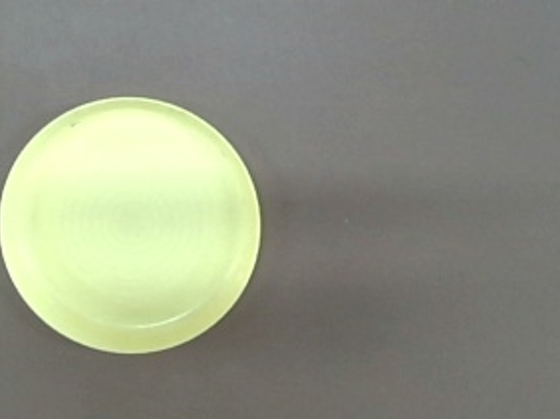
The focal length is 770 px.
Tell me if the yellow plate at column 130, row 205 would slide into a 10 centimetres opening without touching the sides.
no
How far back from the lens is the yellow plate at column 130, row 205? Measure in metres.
0.557
